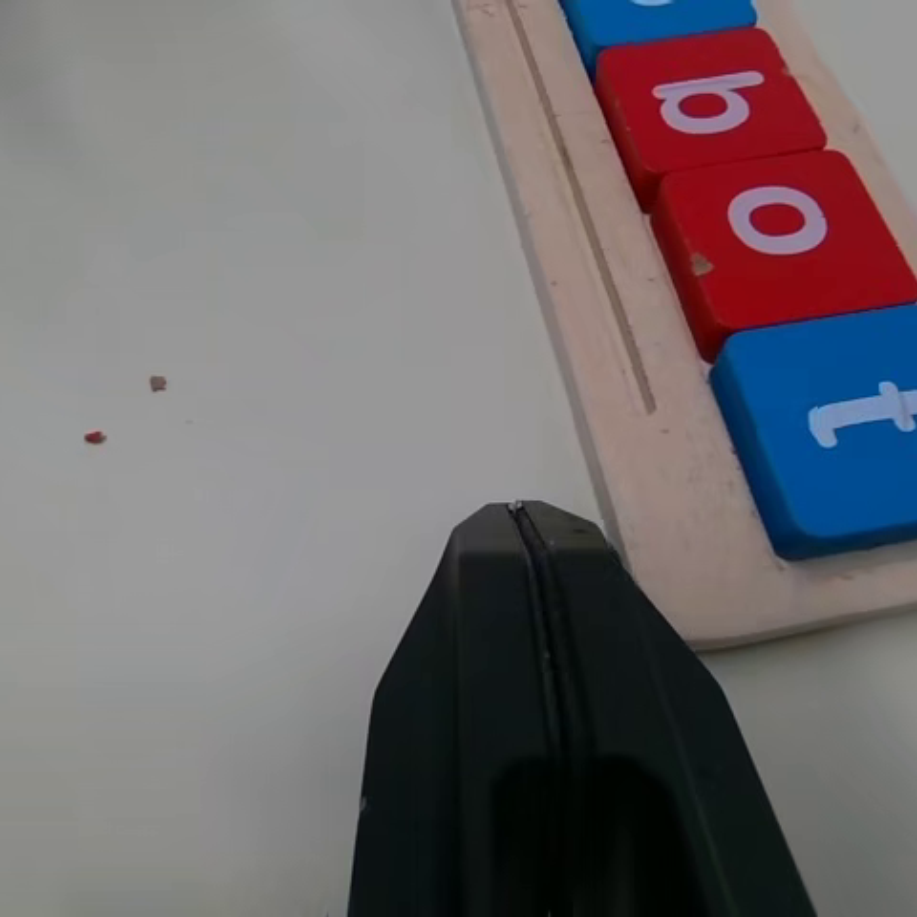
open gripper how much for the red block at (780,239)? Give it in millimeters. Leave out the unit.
34
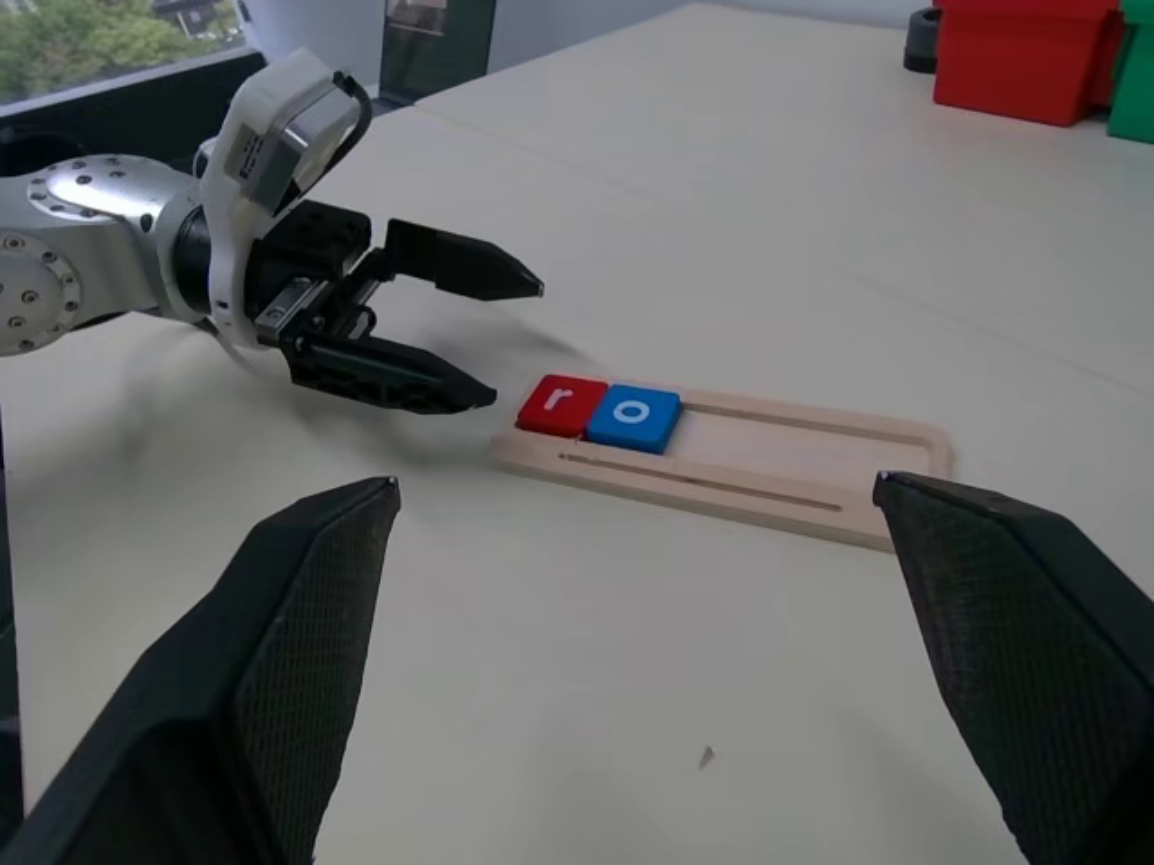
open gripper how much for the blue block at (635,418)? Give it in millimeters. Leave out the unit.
33
